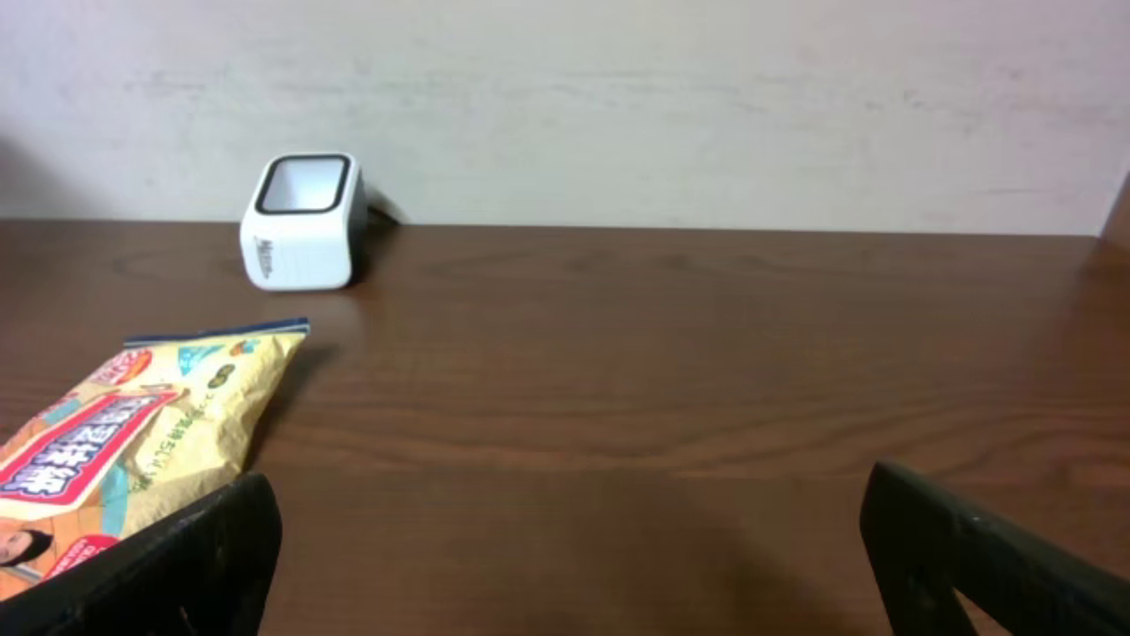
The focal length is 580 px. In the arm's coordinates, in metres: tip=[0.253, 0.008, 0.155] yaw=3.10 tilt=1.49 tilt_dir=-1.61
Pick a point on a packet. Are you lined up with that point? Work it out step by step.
Packet: at (138, 442)
Where the gripper would land if it went straight down: below the picture
Error right in the picture: about -0.219 m
Error up in the picture: about 0.155 m
Picture right, in the arm's axes = (cos(yaw), sin(yaw)) = (cos(3.10), sin(3.10)) = (-0.999, 0.042)
Picture up, in the arm's axes = (-sin(yaw), cos(yaw)) = (-0.042, -0.999)
Move = error right * picture right + error up * picture up = -0.219 * (-0.999, 0.042) + 0.155 * (-0.042, -0.999) = (0.212, -0.164) m
Goal = tip + move = (0.253, 0.008) + (0.212, -0.164) = (0.465, -0.156) m
Length of the move = sqrt(0.212^2 + (-0.164)^2) = 0.268 m
Lined up (within 0.02 m)? 0.268 >= 0.02, so no
